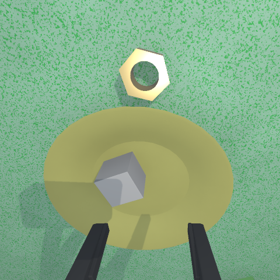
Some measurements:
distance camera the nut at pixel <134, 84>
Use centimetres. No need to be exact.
14 cm
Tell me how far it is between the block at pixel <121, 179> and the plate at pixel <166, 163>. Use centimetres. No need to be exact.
5 cm
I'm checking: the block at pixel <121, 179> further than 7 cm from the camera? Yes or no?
yes
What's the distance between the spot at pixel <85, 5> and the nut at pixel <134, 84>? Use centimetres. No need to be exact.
6 cm
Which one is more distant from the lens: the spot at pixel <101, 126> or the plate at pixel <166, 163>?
the plate at pixel <166, 163>
